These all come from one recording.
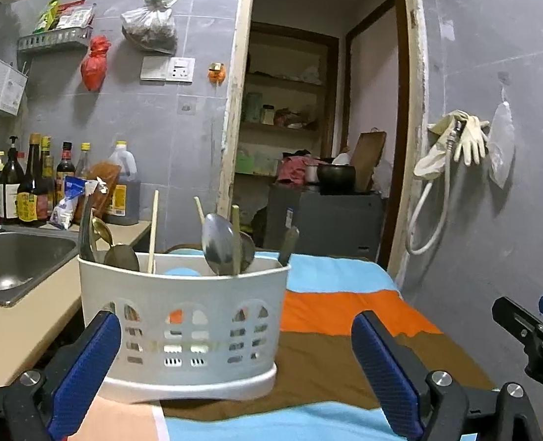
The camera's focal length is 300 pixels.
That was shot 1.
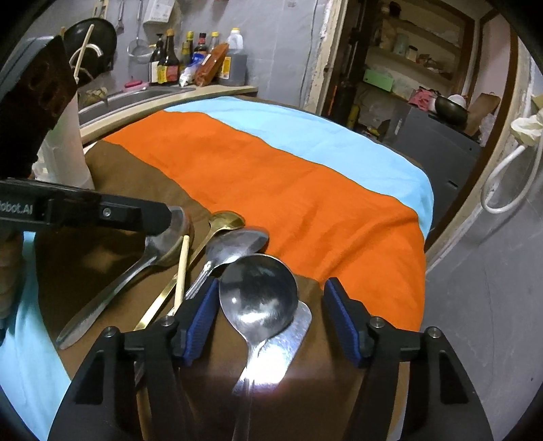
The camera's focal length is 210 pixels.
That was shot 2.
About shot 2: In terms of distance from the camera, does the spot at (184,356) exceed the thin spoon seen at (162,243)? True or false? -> false
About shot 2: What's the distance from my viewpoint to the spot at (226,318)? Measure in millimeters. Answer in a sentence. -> The distance from the camera to the spot at (226,318) is 107 mm.
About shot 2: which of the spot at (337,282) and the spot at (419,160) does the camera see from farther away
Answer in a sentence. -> Out of the spot at (337,282) and the spot at (419,160), the one further from the camera is the spot at (419,160).
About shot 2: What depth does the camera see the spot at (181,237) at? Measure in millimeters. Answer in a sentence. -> The camera is separated from the spot at (181,237) by 126 mm.
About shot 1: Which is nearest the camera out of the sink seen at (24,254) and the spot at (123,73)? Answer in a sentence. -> Comparing how far the sink seen at (24,254) and the spot at (123,73) are from the camera, the nearer is the sink seen at (24,254).
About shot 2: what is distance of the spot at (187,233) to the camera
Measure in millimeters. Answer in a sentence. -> The estimated depth of the spot at (187,233) from the camera is 132 mm.
